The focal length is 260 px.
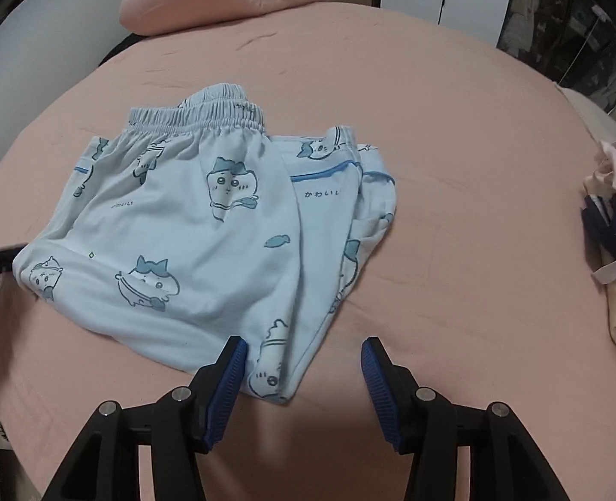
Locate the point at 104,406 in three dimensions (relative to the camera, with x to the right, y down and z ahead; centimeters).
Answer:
(-6.1, 4.5, 5.0)

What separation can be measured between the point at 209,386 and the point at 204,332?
36 mm

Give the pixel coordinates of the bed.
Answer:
(459, 155)

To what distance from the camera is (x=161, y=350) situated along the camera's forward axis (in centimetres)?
9.8

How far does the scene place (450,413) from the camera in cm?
5.4

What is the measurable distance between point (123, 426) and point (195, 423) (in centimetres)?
2.3

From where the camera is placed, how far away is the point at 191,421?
5.7 centimetres

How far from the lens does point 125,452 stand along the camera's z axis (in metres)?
0.04

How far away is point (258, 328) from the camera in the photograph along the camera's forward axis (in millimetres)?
102

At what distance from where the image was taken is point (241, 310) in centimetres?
10.4

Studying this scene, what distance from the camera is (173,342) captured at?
10.0 cm

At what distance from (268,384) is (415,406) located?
0.06 meters

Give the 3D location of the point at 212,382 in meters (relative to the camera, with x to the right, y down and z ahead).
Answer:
(-0.030, 0.041, 0.073)

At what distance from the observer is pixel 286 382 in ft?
0.32

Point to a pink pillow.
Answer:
(205, 1)
